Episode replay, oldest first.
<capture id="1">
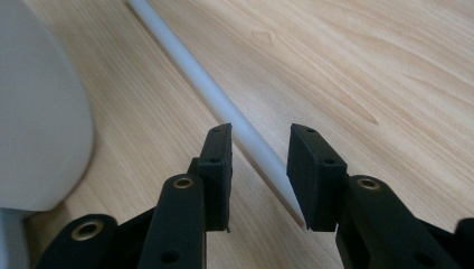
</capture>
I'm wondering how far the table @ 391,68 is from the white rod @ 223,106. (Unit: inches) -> 4.9 inches
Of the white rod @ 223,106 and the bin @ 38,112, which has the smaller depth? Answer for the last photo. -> the bin
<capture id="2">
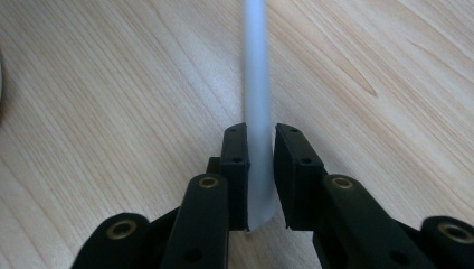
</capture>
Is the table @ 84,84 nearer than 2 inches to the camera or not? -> no
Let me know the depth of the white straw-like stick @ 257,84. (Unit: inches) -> 4.5 inches
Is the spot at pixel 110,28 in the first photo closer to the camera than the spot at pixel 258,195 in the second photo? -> no
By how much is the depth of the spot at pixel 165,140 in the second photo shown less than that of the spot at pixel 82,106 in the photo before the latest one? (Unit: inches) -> 1.3 inches
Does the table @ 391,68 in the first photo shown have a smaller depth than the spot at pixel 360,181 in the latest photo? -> no
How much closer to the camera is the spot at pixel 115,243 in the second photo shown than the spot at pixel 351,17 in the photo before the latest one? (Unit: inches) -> 5.6 inches
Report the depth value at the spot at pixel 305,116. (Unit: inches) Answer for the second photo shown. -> 4.8 inches
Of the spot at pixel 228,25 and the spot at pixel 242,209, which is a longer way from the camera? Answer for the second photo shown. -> the spot at pixel 228,25
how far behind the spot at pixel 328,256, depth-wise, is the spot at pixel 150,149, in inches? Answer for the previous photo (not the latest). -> 1.1 inches
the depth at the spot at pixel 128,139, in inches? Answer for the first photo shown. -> 6.1 inches
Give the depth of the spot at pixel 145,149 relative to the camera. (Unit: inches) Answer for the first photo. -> 6.0 inches
